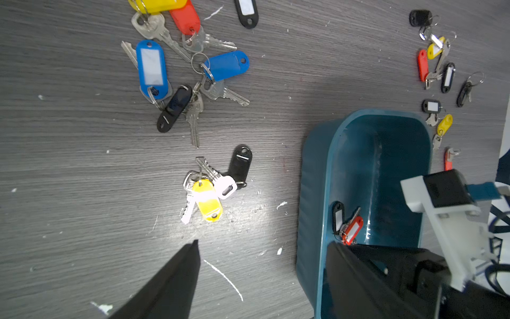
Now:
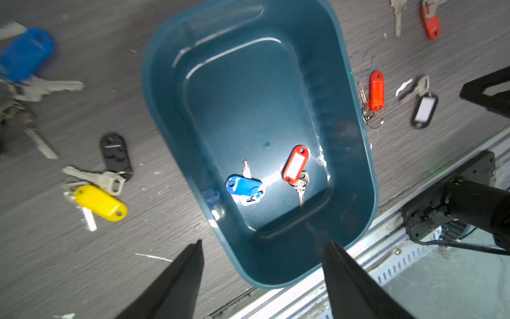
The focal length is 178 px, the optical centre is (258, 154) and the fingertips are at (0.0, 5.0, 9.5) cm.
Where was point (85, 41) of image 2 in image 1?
[264, 76]
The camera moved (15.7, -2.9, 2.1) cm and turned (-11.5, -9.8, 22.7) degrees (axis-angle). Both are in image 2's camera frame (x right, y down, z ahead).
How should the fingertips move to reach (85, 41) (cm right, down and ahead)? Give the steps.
In image 1: (264, 76)
Lens distortion: small
With the camera's turn undone = (264, 76) rotated by (11.5, 9.8, -22.7) degrees = (254, 27)
Shift in x = 254 − 85 = 169 px
Pixels from centre = 254 − 258 = -4 px
Depth = (focal length × move right − pixels from centre × move ahead) / shift = (178 × 15.7 − (-4) × 2.1) / 169 = (2794.6 − (-8.4)) / 169 = 2803 / 169 = 16.6 cm
Right of the camera ≈ -16.2 cm
Down from the camera ≈ -9.8 cm
From the fingertips = (right, down, depth) − fingertips = (-16.2, -9.8, 16.6) − (0.0, 5.0, 9.5) = (-16.2, -14.8, 7.1) cm
Between the fingers? no
